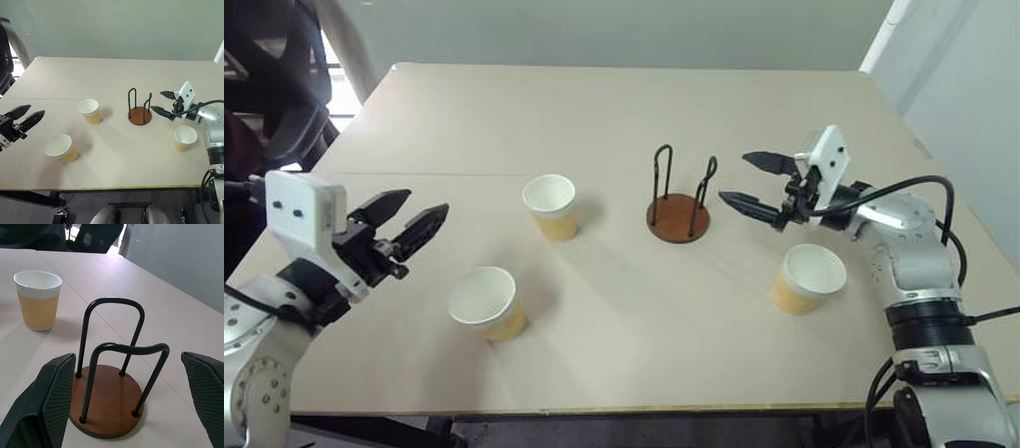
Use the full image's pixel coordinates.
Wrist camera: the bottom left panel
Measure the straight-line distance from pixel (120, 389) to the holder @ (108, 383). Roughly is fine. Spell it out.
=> two centimetres
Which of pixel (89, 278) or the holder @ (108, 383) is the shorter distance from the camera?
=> the holder @ (108, 383)
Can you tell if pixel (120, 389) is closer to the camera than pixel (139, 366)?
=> yep
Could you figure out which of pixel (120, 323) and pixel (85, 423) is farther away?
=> pixel (120, 323)
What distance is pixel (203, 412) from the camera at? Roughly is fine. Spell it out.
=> eight centimetres
